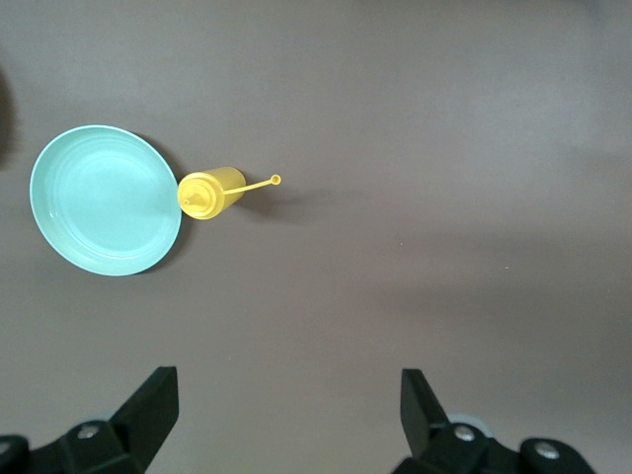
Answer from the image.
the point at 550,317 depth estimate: 55.6 cm
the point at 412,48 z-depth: 47.5 cm
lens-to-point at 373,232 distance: 52.9 cm
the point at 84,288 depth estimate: 55.4 cm
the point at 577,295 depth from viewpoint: 54.8 cm
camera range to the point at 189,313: 56.1 cm
